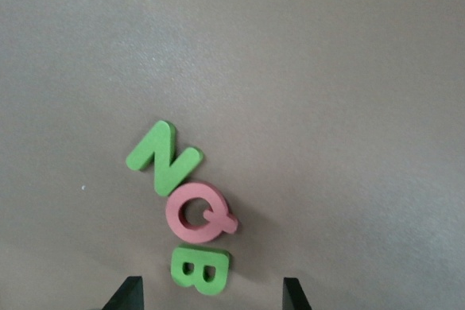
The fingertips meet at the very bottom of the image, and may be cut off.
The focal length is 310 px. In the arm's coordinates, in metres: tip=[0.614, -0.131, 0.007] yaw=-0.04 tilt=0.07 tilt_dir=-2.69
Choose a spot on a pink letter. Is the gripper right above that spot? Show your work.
Pink letter: at (221, 220)
Spot straight below the gripper: (213, 295)
Error right in the picture ≈ 0.005 m
Error up in the picture ≈ 0.042 m
Picture right, in the arm's axes = (cos(yaw), sin(yaw)) = (cos(-0.04), sin(-0.04)) = (0.999, -0.040)
Picture up, in the arm's axes = (-sin(yaw), cos(yaw)) = (0.040, 0.999)
Move = error right × picture right + error up × picture up = 0.005 × (0.999, -0.040) + 0.042 × (0.040, 0.999) = (0.007, 0.042) m
New position = tip + move = (0.614, -0.131) + (0.007, 0.042) = (0.621, -0.089) m
Distance to move = √(0.007² + 0.042²) = 0.043 m
Lined up (within 0.02 m)? 0.043 ≥ 0.02, so no
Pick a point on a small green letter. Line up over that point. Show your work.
Small green letter: at (191, 260)
Spot straight below the gripper: (213, 295)
Error right in the picture ≈ -0.012 m
Error up in the picture ≈ 0.021 m
Picture right, in the arm's axes = (cos(yaw), sin(yaw)) = (cos(-0.04), sin(-0.04)) = (0.999, -0.040)
Picture up, in the arm's axes = (-sin(yaw), cos(yaw)) = (0.040, 0.999)
Move = error right × picture right + error up × picture up = -0.012 × (0.999, -0.040) + 0.021 × (0.040, 0.999) = (-0.011, 0.021) m
New position = tip + move = (0.614, -0.131) + (-0.011, 0.021) = (0.603, -0.110) m
Distance to move = √((-0.011)² + 0.021²) = 0.024 m
Lined up already (within 0.02 m)? 0.024 ≥ 0.02, so no
